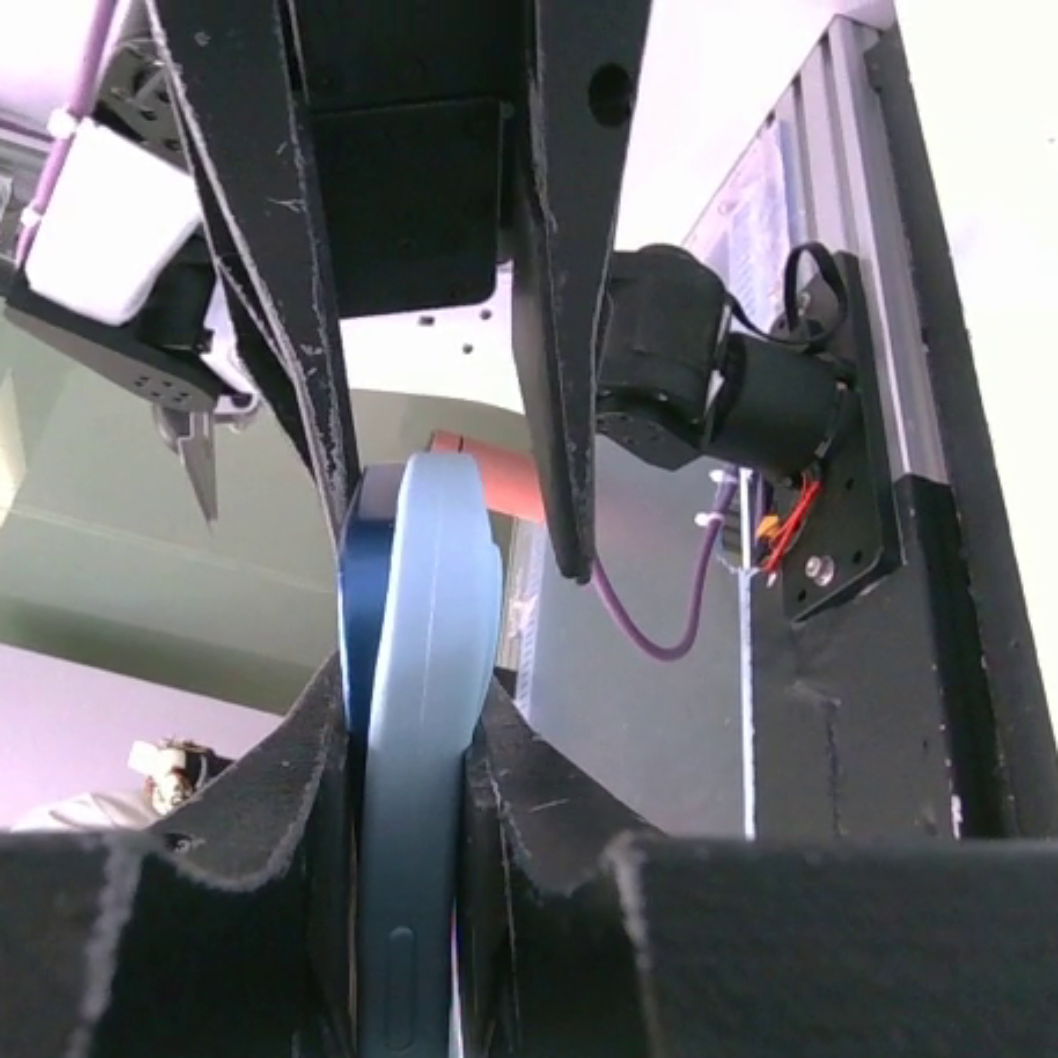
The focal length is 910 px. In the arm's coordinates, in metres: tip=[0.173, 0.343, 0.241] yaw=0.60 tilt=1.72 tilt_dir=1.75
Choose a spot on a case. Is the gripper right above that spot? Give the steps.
Case: at (431, 695)
Where the gripper would land: right of the picture
Error right in the picture ≈ 0.022 m, after correcting for the viewing angle (in raw pixels, the point is left of the landing spot)
Error up in the picture ≈ -0.042 m
Picture right, in the arm's axes = (cos(yaw), sin(yaw)) = (cos(0.60), sin(0.60)) = (0.825, 0.565)
Picture up, in the arm's axes = (-sin(yaw), cos(yaw)) = (-0.565, 0.825)
Move = error right * picture right + error up * picture up = 0.022 * (0.825, 0.565) + (-0.042) * (-0.565, 0.825) = (0.042, -0.022) m
Goal = tip + move = (0.173, 0.343) + (0.042, -0.022) = (0.215, 0.321) m
Distance to move = sqrt(0.042^2 + (-0.022)^2) = 0.047 m
Lined up (within 0.02 m)? 0.047 >= 0.02, so no
